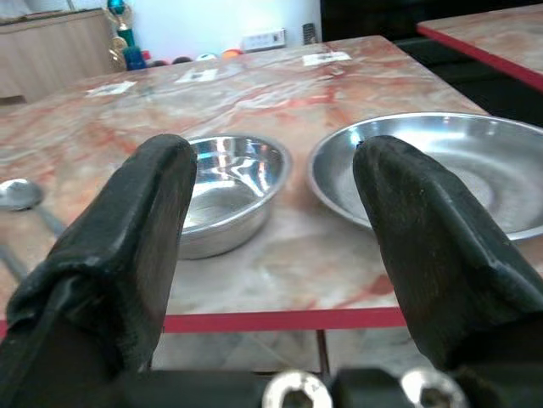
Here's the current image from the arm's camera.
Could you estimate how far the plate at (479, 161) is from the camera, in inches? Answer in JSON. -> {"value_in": 11.7}
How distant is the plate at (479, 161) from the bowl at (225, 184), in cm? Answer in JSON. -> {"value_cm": 22.4}
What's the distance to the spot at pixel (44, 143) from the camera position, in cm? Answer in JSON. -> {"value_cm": 53.0}
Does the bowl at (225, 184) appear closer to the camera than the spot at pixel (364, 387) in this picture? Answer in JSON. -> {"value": false}
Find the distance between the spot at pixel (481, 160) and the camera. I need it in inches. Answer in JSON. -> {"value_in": 11.7}
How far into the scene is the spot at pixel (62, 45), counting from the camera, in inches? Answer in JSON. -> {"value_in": 43.2}
